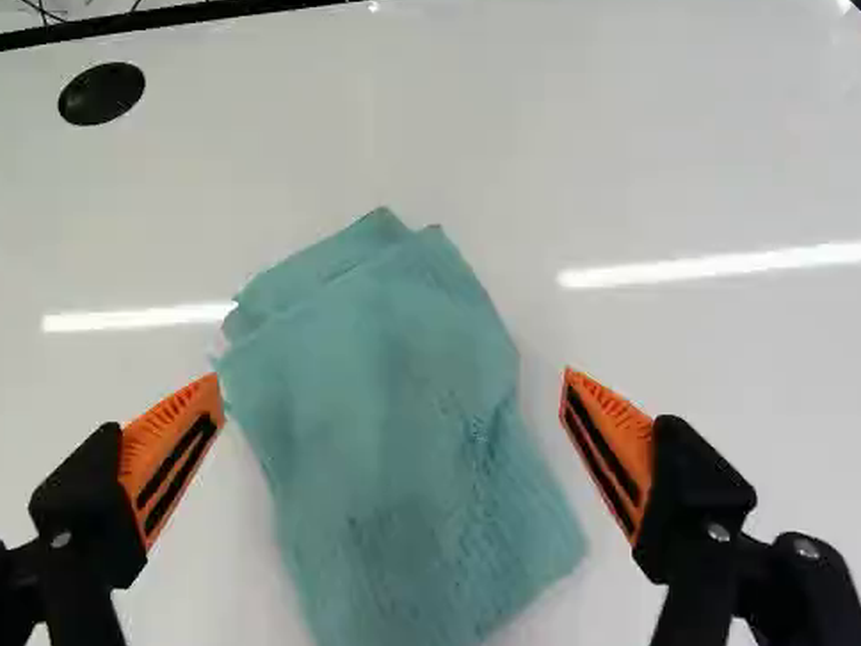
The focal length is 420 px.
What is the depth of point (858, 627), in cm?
8.1
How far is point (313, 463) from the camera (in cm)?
25.0
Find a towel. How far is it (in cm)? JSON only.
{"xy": [392, 467], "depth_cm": 24.6}
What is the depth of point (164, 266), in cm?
33.2
